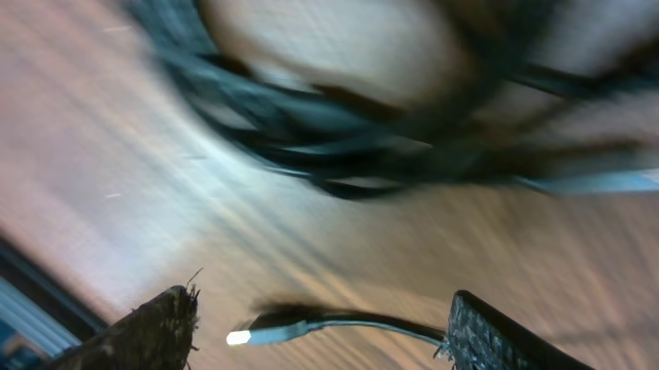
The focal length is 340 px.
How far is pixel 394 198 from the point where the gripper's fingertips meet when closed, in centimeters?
4.3

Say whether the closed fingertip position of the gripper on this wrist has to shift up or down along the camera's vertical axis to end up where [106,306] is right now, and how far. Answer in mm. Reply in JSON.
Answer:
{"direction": "down", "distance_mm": 51}

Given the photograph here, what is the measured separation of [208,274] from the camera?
17.3 centimetres

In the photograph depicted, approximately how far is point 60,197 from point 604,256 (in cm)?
24.5

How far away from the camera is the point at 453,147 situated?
0.100 meters

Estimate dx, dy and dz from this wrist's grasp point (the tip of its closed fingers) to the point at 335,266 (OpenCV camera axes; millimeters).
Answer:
(4, 0, 47)

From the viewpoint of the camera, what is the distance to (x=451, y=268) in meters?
0.124

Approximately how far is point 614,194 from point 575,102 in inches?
1.21

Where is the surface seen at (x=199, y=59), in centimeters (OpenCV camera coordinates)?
(-4.3, -4.2, 11.2)

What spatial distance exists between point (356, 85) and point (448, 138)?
0.032 metres

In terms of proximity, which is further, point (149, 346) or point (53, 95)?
point (53, 95)

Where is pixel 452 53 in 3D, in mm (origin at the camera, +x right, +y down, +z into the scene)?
(33, -34, 88)

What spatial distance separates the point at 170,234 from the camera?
0.166 meters

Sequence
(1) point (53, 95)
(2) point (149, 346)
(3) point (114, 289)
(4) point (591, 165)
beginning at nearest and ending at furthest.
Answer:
(2) point (149, 346)
(4) point (591, 165)
(1) point (53, 95)
(3) point (114, 289)

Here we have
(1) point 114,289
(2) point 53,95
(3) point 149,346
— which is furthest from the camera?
(1) point 114,289

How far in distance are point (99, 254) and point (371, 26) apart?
202 mm

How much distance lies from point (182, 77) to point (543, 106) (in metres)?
0.113

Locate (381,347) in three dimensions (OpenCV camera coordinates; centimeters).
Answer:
(2.6, 7.9, 16.0)

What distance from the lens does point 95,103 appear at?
13.7 cm

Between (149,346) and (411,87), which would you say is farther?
(411,87)

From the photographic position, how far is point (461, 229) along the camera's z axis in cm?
11.4

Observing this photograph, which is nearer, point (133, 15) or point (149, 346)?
point (149, 346)

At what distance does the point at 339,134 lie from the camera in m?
0.110

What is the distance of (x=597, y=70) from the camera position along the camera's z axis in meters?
0.080

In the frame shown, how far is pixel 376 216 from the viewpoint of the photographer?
0.122 meters

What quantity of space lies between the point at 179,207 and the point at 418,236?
10.6 cm

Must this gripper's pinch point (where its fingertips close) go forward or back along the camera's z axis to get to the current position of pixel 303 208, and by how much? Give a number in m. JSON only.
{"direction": "forward", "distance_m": 0.036}
